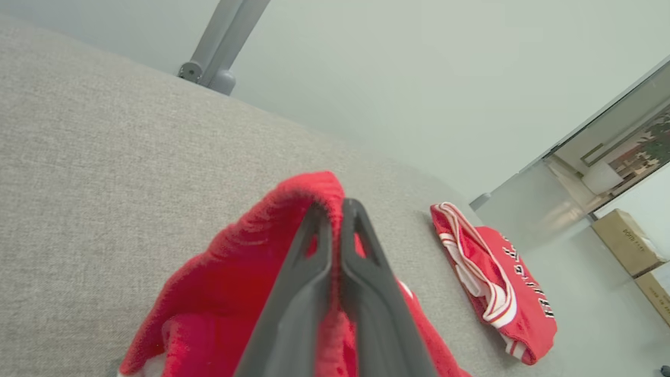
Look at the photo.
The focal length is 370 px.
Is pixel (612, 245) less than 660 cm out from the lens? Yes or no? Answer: Yes
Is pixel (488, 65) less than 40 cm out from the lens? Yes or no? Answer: No
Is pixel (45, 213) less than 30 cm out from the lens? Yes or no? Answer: Yes
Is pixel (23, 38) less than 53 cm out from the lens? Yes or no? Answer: Yes
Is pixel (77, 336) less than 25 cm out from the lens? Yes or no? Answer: Yes
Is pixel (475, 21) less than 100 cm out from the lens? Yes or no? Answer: Yes
